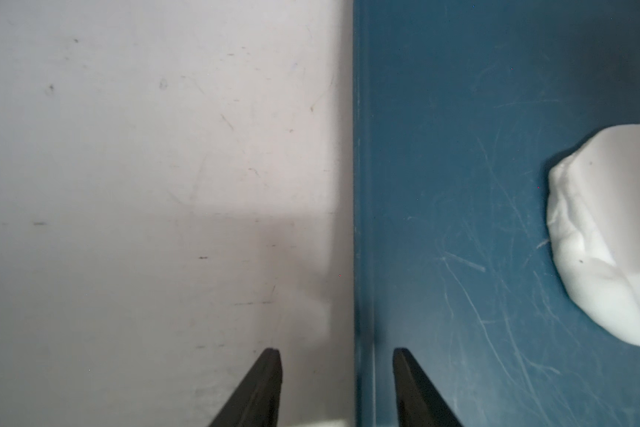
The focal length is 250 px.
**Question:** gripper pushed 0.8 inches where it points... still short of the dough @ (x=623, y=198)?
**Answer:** yes

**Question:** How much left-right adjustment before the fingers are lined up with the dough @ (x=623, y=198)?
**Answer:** I need to move sideways to line up with the dough @ (x=623, y=198), and the move is 5.2 inches right.

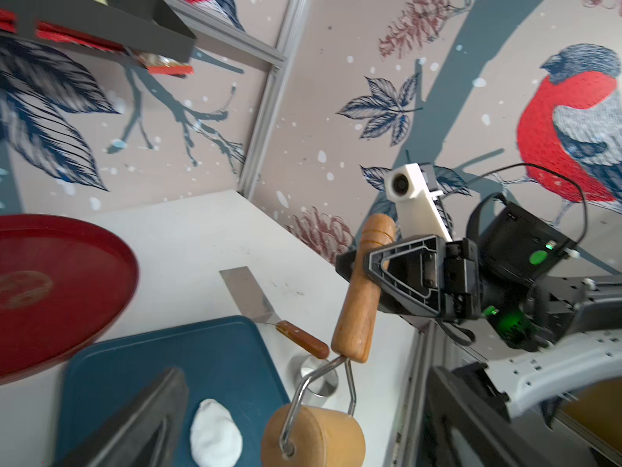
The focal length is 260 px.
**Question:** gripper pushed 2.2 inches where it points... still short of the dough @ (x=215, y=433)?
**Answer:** yes

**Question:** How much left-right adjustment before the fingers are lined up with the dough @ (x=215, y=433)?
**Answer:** I need to move sideways to line up with the dough @ (x=215, y=433), and the move is 4.6 inches left.

